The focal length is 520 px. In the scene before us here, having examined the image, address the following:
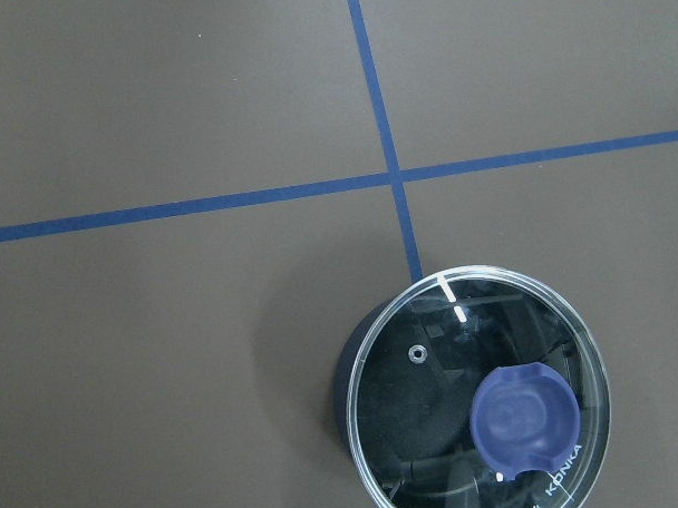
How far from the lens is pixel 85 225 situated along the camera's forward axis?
37.2 cm

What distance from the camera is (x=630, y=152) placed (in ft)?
1.540

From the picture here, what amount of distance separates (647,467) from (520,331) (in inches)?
6.86

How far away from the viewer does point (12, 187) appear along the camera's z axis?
1.201ft

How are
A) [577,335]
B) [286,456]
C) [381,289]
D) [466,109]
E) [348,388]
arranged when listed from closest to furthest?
1. [348,388]
2. [577,335]
3. [286,456]
4. [381,289]
5. [466,109]

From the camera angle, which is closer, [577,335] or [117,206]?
[577,335]

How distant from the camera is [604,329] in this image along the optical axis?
43.9cm

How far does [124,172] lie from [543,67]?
0.368m

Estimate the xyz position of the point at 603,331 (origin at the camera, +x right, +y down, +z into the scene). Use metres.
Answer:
(0.226, 0.066, 0.438)

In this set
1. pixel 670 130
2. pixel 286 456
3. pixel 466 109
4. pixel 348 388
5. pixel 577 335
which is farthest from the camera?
pixel 670 130

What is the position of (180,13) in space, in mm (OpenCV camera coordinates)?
(-124, -188, 408)

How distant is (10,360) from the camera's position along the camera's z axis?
350mm

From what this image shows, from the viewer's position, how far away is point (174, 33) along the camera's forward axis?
0.404m

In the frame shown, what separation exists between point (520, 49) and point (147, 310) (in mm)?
384

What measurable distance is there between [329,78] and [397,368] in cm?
23.8

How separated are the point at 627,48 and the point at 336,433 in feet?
1.445

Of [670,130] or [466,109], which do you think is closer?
[466,109]

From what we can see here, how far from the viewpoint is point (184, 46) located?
40.4 cm

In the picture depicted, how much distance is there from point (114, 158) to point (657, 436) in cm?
49.2

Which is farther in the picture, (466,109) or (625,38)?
(625,38)

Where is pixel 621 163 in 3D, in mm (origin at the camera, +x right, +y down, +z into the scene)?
(256, -82, 466)

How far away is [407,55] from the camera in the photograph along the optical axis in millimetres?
441

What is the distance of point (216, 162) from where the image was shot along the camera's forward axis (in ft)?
1.300
